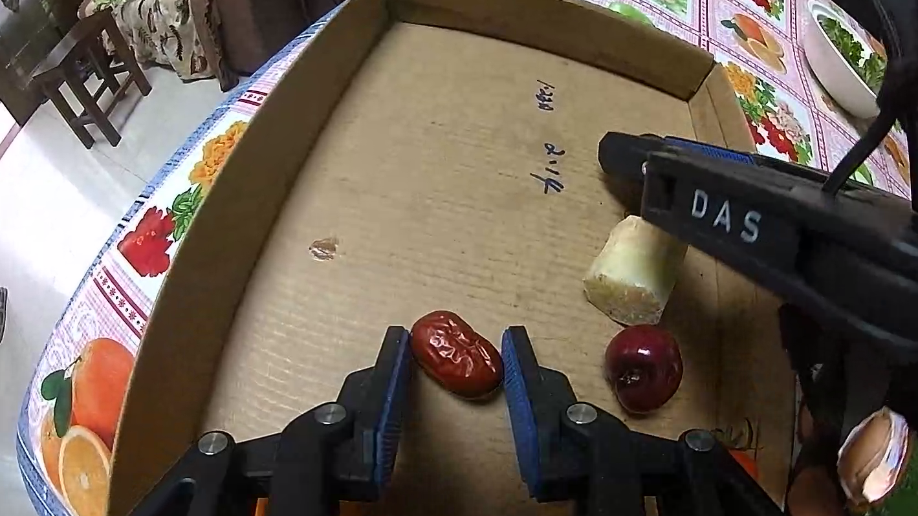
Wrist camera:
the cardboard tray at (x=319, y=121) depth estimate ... 17 cm
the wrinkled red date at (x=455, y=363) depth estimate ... 11 cm
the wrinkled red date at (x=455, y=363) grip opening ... 2 cm
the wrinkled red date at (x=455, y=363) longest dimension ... 3 cm
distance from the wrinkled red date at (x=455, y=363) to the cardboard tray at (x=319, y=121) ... 12 cm
